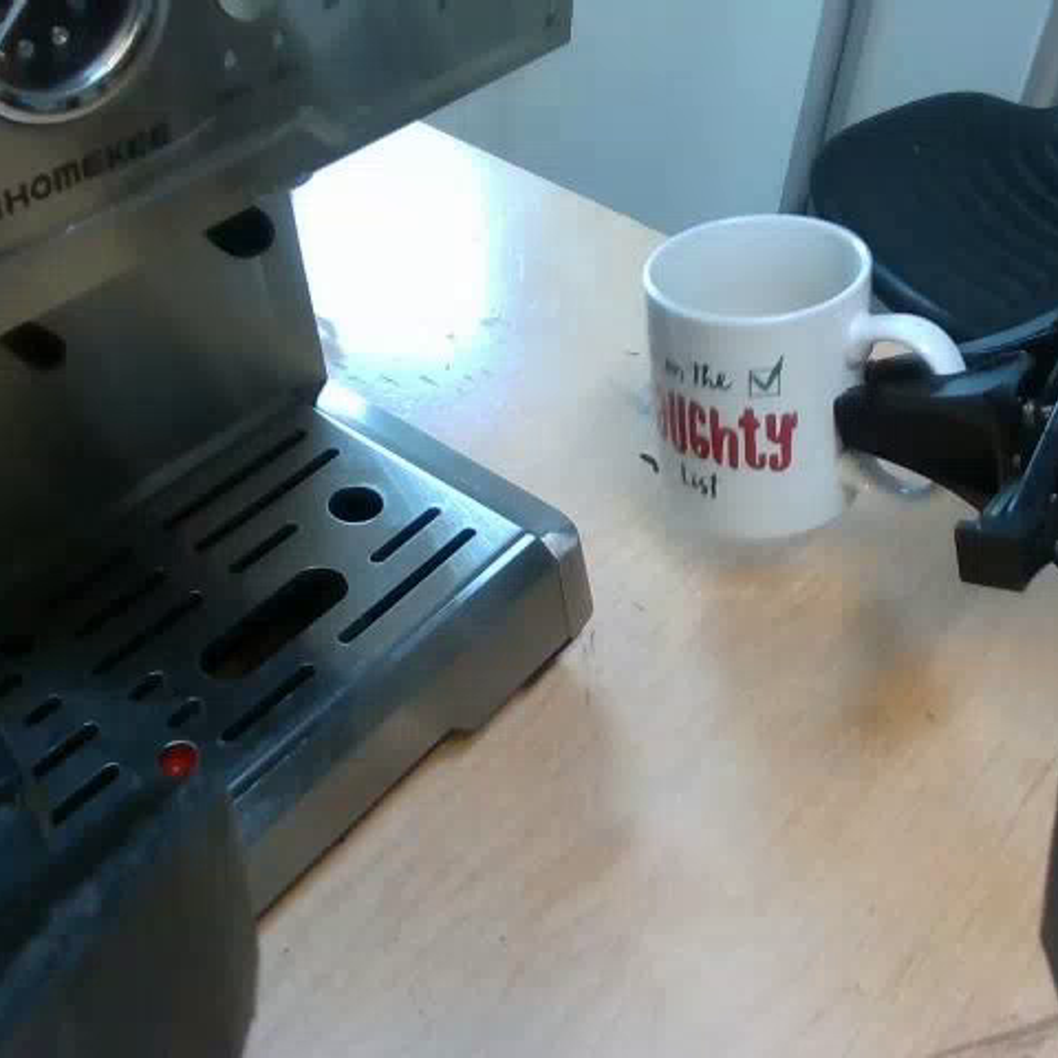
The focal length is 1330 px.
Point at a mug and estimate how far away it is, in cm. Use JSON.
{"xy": [752, 375], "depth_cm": 44.7}
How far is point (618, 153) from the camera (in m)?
1.491
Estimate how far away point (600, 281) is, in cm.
67.7
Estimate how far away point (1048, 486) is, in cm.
38.6
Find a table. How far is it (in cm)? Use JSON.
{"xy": [772, 772], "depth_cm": 46.9}
